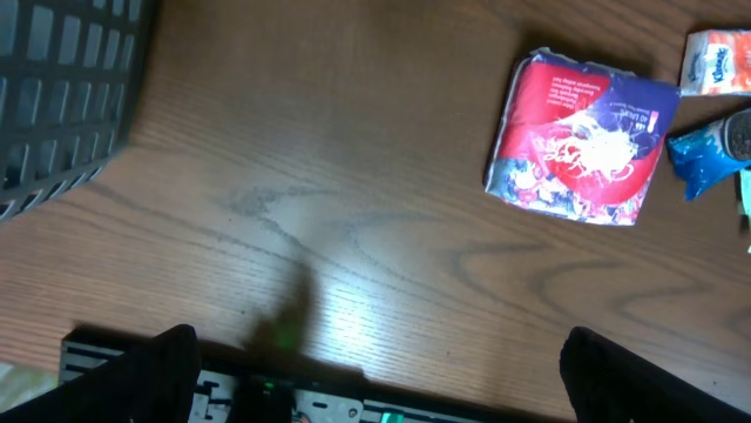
Prompt: Need depth of the orange-and-white packet located at [716, 74] from the camera.
Response: Around 322 millimetres.

Prompt: how much sideways and how much vertical for the gripper to target the orange-and-white packet located at [716, 74]
Response: Right 289 millimetres / up 36 millimetres.

